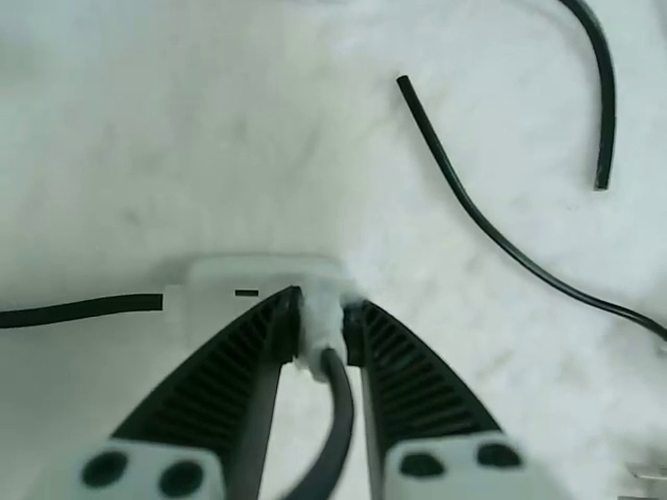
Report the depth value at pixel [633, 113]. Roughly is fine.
17 centimetres

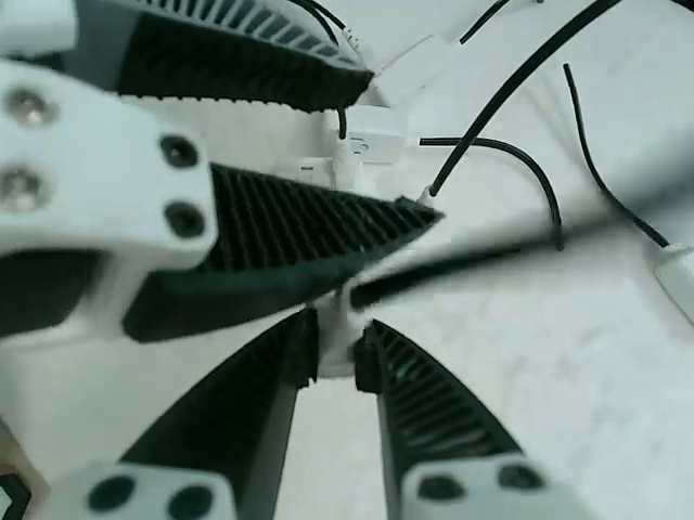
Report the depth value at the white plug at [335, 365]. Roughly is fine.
13 centimetres

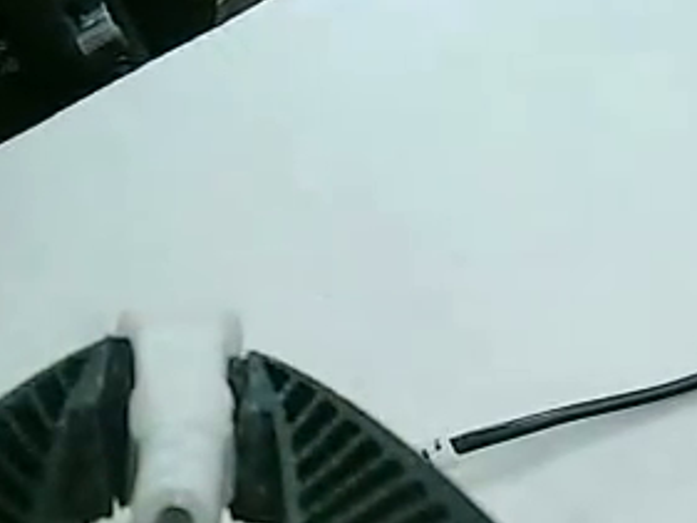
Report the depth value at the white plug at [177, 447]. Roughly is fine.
12 centimetres

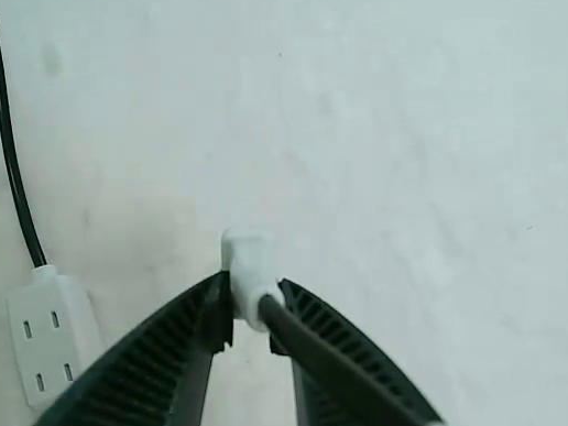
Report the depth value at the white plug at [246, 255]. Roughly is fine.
14 centimetres

